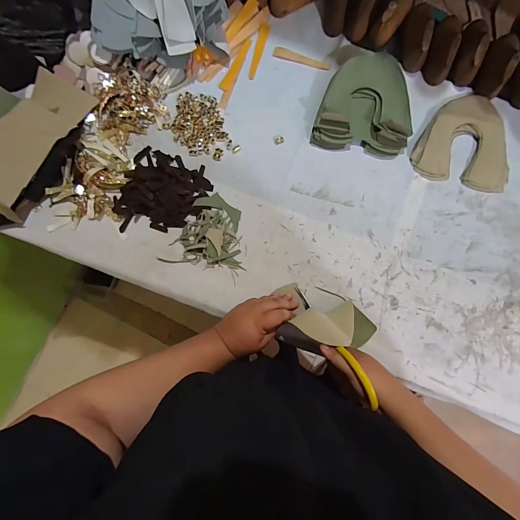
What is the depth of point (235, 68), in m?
0.578
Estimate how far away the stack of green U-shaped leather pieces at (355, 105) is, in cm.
54.9
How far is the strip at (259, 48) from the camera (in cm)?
58.1
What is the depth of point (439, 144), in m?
0.541
